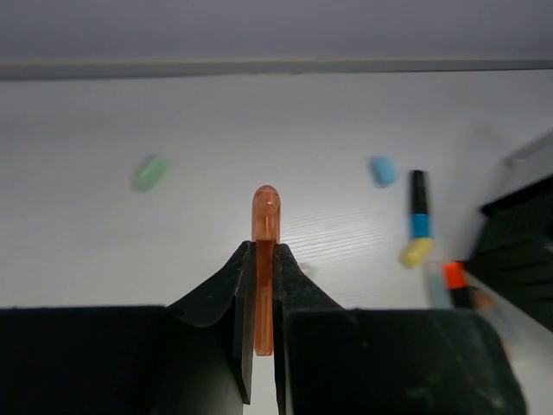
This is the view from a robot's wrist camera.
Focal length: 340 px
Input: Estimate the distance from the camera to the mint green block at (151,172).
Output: 427 millimetres
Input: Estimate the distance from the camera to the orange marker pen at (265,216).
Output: 146 millimetres
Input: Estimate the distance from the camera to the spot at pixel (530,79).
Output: 641 millimetres
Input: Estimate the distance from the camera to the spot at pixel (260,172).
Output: 471 millimetres
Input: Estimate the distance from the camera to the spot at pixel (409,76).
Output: 586 millimetres
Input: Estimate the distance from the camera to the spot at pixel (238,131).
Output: 487 millimetres
